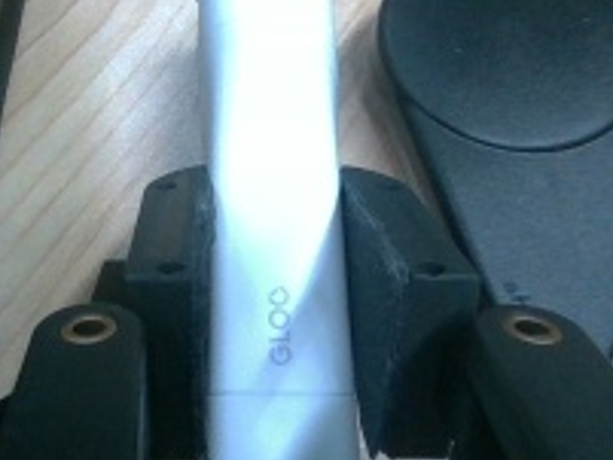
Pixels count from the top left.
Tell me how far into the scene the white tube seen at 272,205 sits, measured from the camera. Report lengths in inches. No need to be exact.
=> Around 4 inches.
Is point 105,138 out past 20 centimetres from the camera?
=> No.
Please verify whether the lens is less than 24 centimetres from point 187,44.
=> Yes.
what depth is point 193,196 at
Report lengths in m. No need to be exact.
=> Around 0.09 metres.
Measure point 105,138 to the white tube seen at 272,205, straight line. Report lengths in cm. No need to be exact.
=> Around 5 centimetres.
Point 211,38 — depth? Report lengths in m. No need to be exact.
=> Around 0.10 metres.
